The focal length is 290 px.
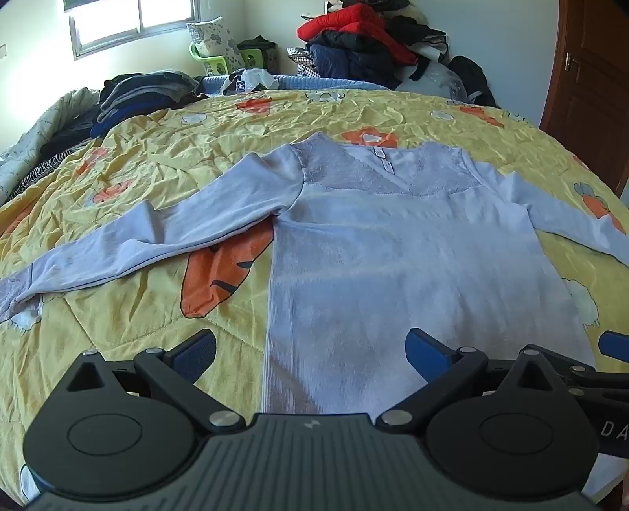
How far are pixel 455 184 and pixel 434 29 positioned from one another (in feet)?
6.493

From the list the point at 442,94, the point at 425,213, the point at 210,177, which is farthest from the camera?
the point at 442,94

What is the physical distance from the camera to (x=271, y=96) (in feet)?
2.162

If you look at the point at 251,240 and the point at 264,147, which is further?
the point at 264,147

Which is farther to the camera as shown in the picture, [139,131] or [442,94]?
[442,94]

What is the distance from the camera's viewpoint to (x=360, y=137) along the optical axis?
0.448 meters

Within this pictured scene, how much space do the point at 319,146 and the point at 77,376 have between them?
402mm

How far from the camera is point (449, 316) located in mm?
203

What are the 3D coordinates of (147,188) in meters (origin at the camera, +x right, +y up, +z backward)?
(-0.227, 0.101, -0.354)

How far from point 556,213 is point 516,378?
0.387 metres

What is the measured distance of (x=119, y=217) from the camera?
29.6cm

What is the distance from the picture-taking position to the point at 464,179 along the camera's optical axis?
0.350 metres

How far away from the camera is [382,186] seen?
0.332 meters

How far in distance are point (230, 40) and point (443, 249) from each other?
2.355 m

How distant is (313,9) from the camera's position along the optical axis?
5.680 feet

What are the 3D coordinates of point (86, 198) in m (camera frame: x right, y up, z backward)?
(-0.344, 0.096, -0.346)

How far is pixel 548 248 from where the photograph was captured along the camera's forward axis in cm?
26.0

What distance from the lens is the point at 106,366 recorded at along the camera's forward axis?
0.069m

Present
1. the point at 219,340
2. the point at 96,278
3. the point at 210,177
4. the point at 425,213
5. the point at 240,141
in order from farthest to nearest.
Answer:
1. the point at 240,141
2. the point at 210,177
3. the point at 425,213
4. the point at 96,278
5. the point at 219,340

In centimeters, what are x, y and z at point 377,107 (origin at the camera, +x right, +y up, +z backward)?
(15.0, 34.7, -59.1)

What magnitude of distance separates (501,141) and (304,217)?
1.637ft

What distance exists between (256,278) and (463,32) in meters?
2.199

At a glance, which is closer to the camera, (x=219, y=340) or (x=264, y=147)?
(x=219, y=340)
